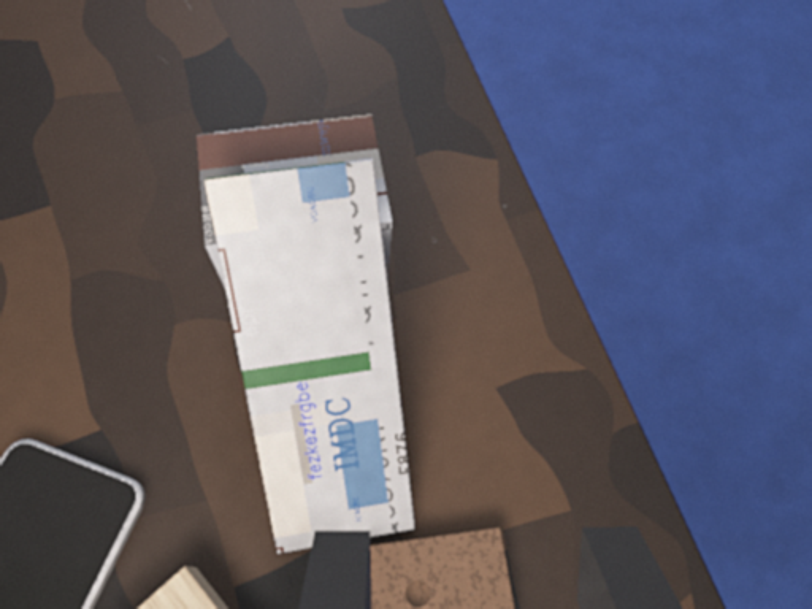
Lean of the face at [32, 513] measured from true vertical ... 90°
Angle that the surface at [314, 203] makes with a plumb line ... 48°
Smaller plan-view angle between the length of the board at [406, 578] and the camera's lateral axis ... 8°
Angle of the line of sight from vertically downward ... 22°
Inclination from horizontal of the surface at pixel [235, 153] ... 0°
